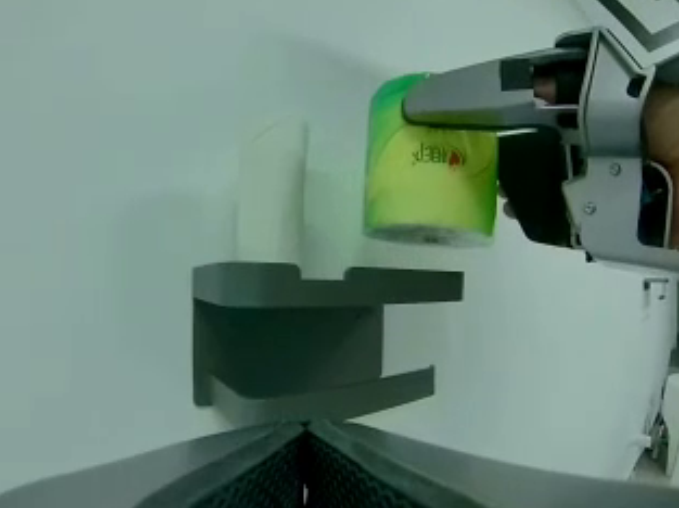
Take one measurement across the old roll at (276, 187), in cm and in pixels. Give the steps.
Actual size ≈ 3.7 cm
Edge pixels: (238, 186), (303, 189)
Size in pixels = √((303 - 238)² + (189 - 186)²) = 65 px
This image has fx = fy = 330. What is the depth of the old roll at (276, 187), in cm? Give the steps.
Depth = focal length × actual size / size in pixels = 330 × 3.7 / 65 = 18.8 cm
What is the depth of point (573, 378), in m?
0.504
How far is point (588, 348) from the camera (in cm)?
55.2
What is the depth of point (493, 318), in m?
0.371
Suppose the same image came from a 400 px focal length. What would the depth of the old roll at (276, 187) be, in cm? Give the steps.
Depth = focal length × actual size / size in pixels = 400 × 3.7 / 65 = 22.8 cm
